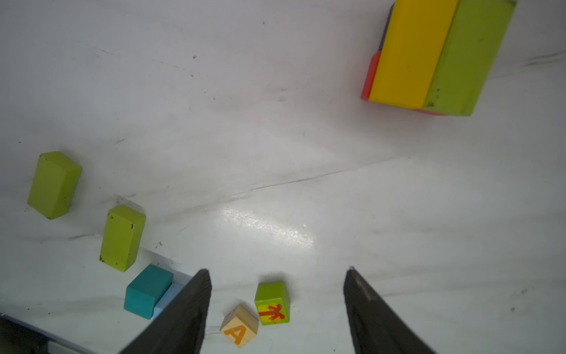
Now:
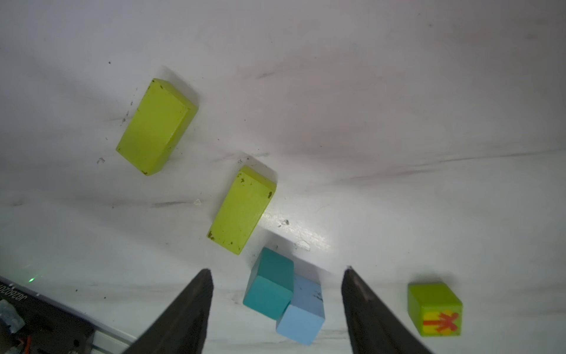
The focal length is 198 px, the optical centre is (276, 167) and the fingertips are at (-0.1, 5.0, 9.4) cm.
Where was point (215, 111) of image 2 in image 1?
[94, 168]
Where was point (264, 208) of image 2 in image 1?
[134, 235]
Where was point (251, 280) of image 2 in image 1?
[126, 290]
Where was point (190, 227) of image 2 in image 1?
[93, 253]
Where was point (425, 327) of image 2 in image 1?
[262, 318]
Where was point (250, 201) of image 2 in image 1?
[121, 231]
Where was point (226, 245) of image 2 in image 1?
[113, 265]
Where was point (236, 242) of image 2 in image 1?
[119, 263]
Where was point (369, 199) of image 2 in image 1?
[211, 221]
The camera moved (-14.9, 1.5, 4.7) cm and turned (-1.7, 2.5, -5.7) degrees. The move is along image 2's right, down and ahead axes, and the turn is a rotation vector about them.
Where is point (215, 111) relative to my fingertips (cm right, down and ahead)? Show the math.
In image 1: (94, 168)
Lens distortion: small
Corrected for the turn = (94, 168) rotated by (1.7, -2.5, 5.7) degrees = (78, 143)
Parallax in x = 78 - 215 = -137 px
Pixels from centre = 78 - 276 = -198 px
Depth = (focal length × move right - pixels from centre × move ahead) / parallax = (198 × (-14.9) - (-198) × 4.7) / (-137) = (-2950.2 - (-930.6)) / (-137) = -2019.6 / (-137) = 14.7 cm
Right of the camera ≈ -4.5 cm
Down from the camera ≈ -3.9 cm
Offset = (right, down, depth) - fingertips = (-4.5, -3.9, 14.7) - (-0.1, 5.0, 9.4) = (-4.4, -8.9, 5.3) cm
Between the fingers? no
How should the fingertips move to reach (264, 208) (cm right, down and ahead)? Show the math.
In image 1: (134, 235)
Lens distortion: small
Corrected for the turn = (134, 235) rotated by (1.7, -2.5, 5.7) degrees = (116, 216)
Parallax in x = 116 - 264 = -148 px
Pixels from centre = 116 - 276 = -160 px
Depth = (focal length × move right - pixels from centre × move ahead) / parallax = (198 × (-14.9) - (-160) × 4.7) / (-148) = (-2950.2 - (-752)) / (-148) = -2198.2 / (-148) = 14.9 cm
Right of the camera ≈ -0.9 cm
Down from the camera ≈ 2.9 cm
Offset = (right, down, depth) - fingertips = (-0.9, 2.9, 14.9) - (-0.1, 5.0, 9.4) = (-0.8, -2.1, 5.5) cm
Between the fingers? no
